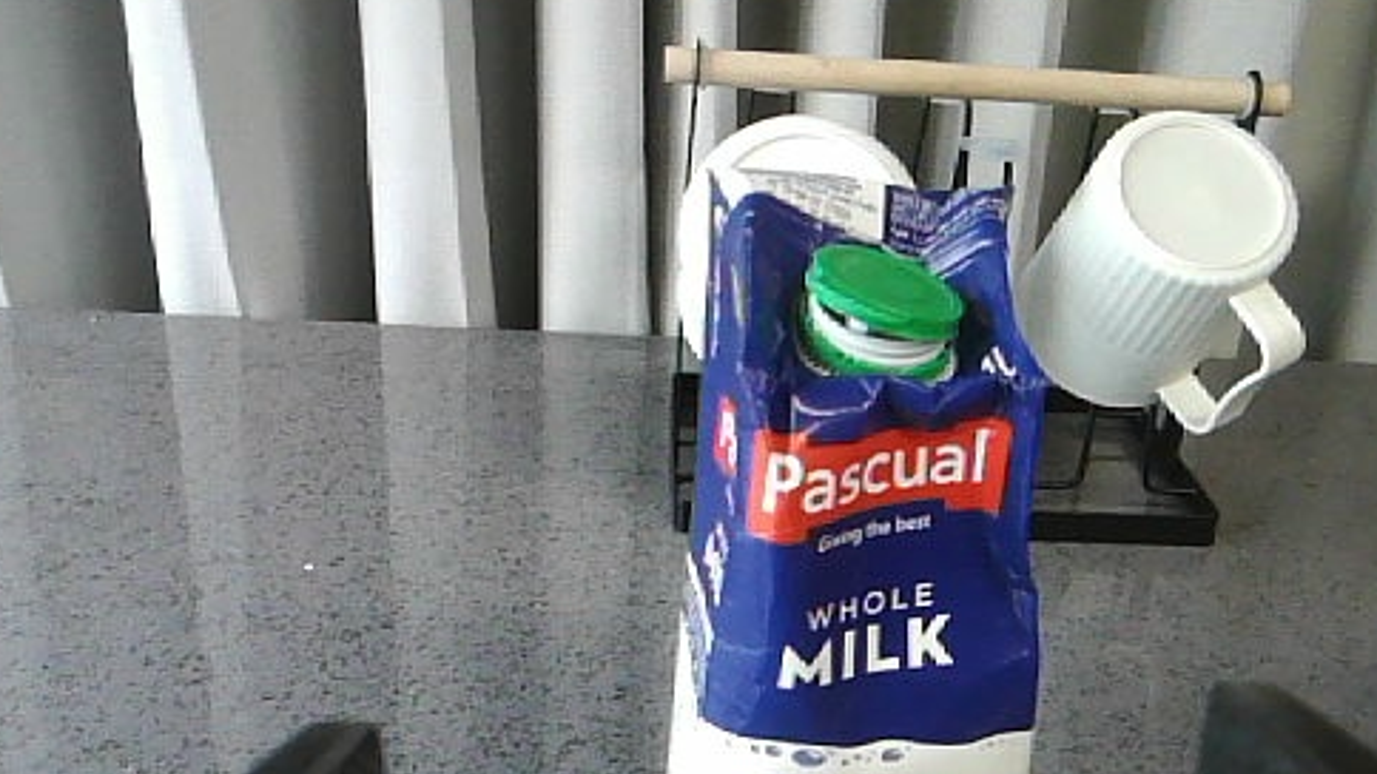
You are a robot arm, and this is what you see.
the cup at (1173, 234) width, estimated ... 98 millimeters.
